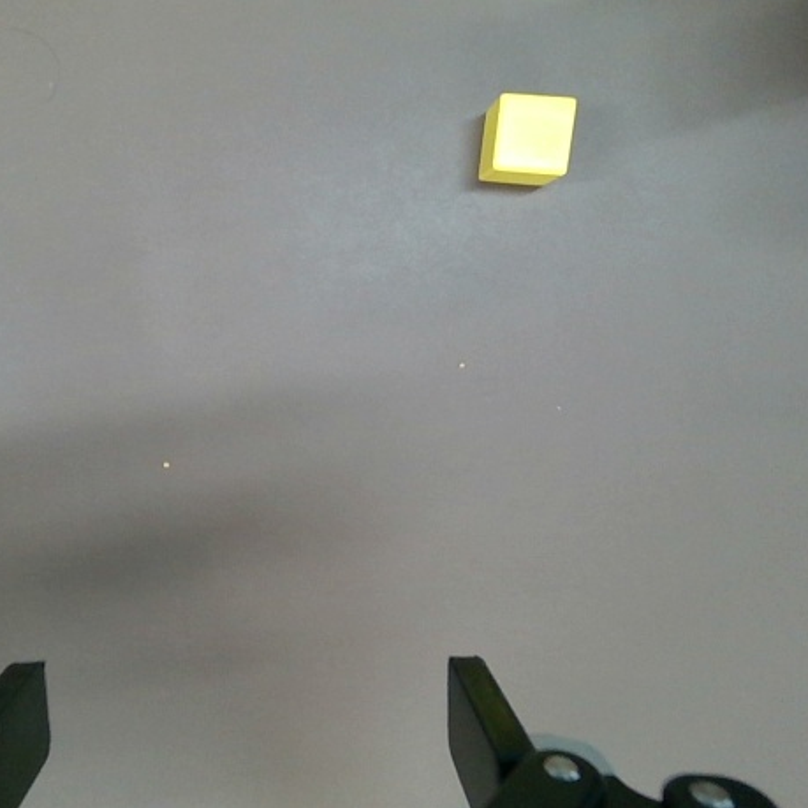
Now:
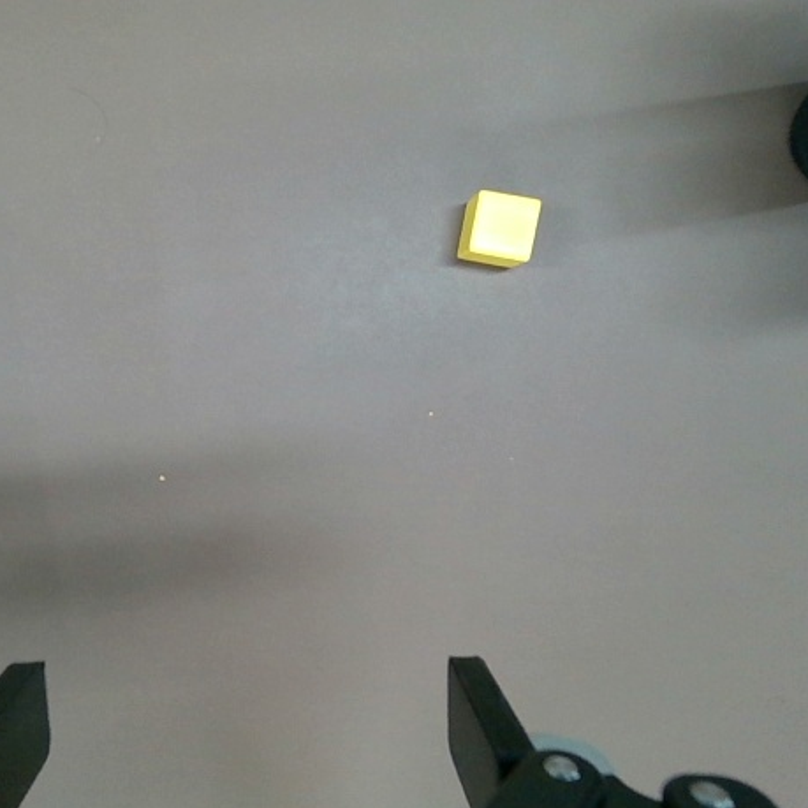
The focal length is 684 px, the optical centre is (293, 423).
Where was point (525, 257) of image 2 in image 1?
[561, 171]
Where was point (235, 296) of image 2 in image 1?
[226, 252]
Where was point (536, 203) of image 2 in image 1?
[570, 103]
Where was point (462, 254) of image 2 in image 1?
[484, 174]
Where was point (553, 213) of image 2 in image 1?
[590, 114]
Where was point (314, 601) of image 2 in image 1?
[348, 584]
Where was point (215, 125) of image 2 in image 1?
[183, 53]
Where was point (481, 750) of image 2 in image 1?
on the gripper
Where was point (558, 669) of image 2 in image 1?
[627, 636]
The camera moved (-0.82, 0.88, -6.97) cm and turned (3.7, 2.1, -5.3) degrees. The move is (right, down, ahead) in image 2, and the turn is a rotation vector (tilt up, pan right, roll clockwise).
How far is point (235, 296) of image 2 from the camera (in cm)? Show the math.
Match in image 1: (226, 252)
Lens distortion: small
Corrected for the turn = (226, 252) rotated by (-3.7, -2.1, 5.3) degrees = (216, 291)
Parallax in x = 216 - 235 = -19 px
Pixels from centre = 216 - 293 = -77 px
Depth = (focal length * move right - pixels from centre * move ahead) / parallax = (684 * (-0.82) - (-77) * (-6.97)) / (-19) = (-560.88 - 536.69) / (-19) = -1097.57 / (-19) = 57.8 cm
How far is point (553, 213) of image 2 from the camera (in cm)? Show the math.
Match in image 1: (590, 114)
Lens distortion: small
Corrected for the turn = (590, 114) rotated by (-3.7, -2.1, 5.3) degrees = (578, 196)
Parallax in x = 578 - 553 = 25 px
Pixels from centre = 578 - 293 = 285 px
Depth = (focal length * move right - pixels from centre * move ahead) / parallax = (684 * (-0.82) - 285 * (-6.97)) / 25 = (-560.88 - (-1986.45)) / 25 = 1425.57 / 25 = 57.0 cm
